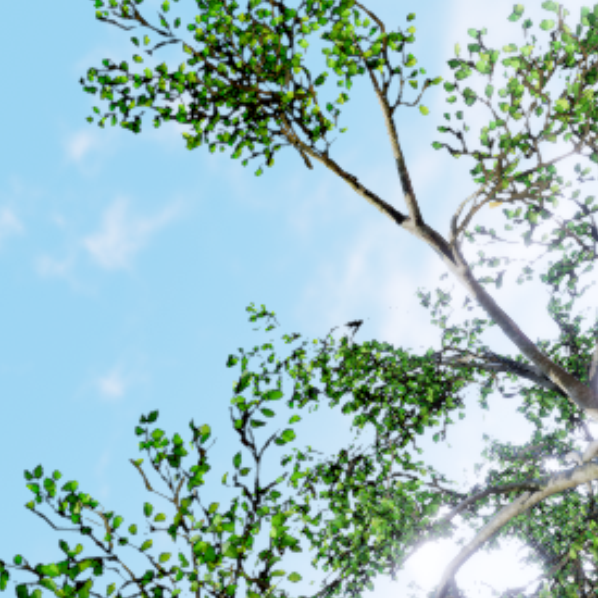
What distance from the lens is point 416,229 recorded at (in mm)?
9848

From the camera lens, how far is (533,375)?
11123 millimetres

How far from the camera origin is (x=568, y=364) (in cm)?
1612

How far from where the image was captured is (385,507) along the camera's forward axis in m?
7.89

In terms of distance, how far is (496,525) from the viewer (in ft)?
40.5

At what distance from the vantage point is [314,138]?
10308 millimetres

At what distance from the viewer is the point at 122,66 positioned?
9.06 m

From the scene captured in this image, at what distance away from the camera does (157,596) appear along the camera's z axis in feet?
19.5

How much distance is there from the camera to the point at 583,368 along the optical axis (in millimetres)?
15612
